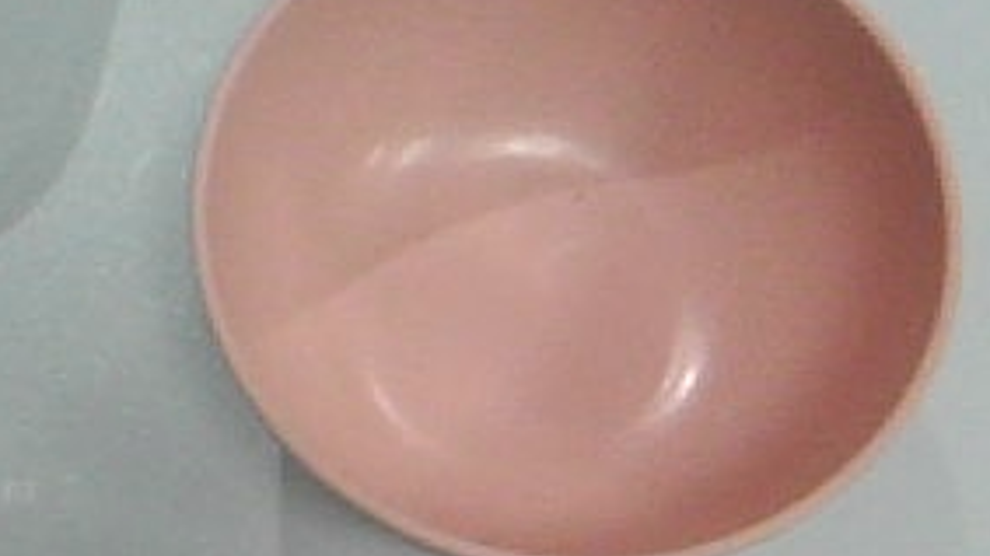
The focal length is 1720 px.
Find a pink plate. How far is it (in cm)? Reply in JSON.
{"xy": [575, 190], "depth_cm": 35.2}
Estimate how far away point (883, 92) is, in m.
0.32
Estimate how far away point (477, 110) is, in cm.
35.4
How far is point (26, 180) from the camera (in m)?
0.37
